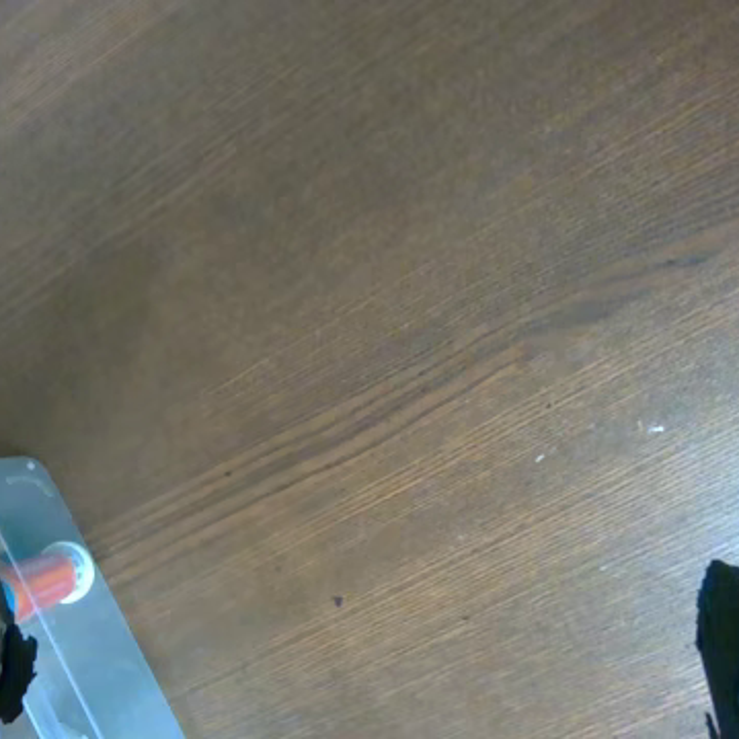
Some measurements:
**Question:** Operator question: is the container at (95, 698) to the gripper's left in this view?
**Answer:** Yes.

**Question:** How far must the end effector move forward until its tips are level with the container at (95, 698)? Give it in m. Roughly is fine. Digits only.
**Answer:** 0.16

